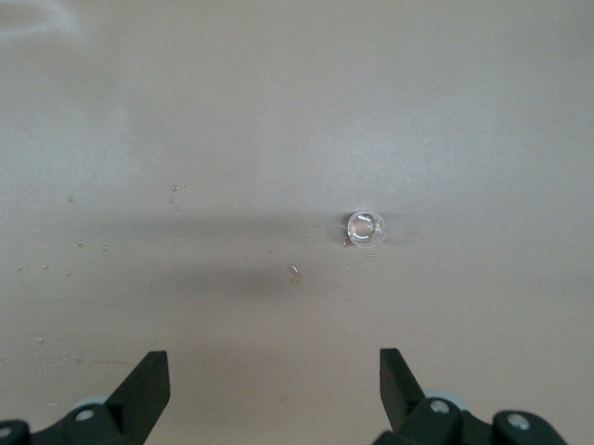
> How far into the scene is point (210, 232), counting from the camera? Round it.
55 cm
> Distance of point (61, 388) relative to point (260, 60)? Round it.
63 cm
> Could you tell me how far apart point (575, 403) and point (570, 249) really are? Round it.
24 cm
